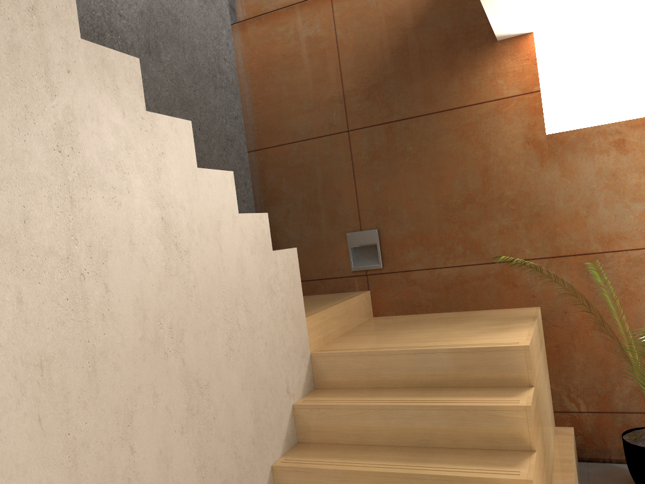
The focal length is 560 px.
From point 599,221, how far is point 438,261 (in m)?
0.95

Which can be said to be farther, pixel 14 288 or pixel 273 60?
pixel 273 60

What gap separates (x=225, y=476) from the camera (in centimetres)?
208

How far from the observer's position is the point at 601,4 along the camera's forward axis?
2940mm

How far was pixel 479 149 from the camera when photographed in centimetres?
340

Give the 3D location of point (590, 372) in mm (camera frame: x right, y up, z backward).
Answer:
(1549, -752, -3228)

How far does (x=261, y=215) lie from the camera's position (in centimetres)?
254

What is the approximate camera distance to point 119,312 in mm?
1694

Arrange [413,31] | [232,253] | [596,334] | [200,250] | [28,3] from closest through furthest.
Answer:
1. [28,3]
2. [200,250]
3. [232,253]
4. [596,334]
5. [413,31]

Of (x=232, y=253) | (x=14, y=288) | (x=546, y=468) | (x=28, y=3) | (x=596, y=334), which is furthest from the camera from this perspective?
(x=596, y=334)

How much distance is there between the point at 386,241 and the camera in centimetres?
368

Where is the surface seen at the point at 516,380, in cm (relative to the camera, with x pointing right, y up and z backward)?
(84, -60, -243)

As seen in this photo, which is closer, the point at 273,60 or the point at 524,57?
the point at 524,57

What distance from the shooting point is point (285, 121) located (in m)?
3.92

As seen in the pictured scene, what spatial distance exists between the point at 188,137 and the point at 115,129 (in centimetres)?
37

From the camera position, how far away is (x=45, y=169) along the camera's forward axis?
151 centimetres

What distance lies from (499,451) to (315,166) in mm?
2246

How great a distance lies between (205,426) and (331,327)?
1.21 m

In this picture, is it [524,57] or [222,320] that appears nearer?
[222,320]

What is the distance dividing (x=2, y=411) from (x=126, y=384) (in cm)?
40

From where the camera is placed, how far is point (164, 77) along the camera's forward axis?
3286 mm

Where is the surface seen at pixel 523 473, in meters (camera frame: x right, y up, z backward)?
(0.72, -0.83, -2.01)

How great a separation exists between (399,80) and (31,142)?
2.57m
